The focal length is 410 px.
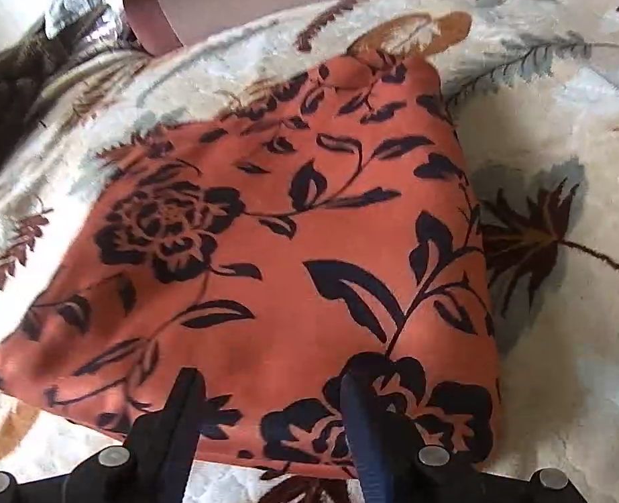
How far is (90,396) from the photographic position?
0.152 metres

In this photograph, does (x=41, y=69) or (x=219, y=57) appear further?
(x=41, y=69)

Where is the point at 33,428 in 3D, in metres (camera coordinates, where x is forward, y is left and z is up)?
(0.227, 0.196, -0.127)

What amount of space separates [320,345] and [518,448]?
0.100 m

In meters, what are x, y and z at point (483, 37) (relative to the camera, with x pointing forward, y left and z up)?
(0.342, -0.175, 0.210)

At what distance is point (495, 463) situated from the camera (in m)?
0.146

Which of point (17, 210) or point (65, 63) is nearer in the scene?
point (17, 210)

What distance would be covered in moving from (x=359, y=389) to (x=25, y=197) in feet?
1.651

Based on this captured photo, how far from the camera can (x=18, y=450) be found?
21.9cm

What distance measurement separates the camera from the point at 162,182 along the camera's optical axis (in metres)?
0.231

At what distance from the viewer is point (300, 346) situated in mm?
150

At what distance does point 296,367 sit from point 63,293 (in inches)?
4.84

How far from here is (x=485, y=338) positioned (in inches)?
5.62

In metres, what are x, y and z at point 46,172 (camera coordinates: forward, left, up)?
(0.463, 0.348, 0.111)

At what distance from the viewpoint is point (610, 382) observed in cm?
14.5

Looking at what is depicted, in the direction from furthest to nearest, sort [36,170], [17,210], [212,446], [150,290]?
[36,170] > [17,210] > [150,290] > [212,446]

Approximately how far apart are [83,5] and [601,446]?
810mm

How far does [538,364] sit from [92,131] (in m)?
0.567

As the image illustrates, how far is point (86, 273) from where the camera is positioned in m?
0.184

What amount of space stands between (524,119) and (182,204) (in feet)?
0.809

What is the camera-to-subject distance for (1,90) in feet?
1.929

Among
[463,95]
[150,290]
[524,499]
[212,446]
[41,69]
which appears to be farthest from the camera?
[41,69]

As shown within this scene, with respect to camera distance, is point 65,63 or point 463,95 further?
point 65,63
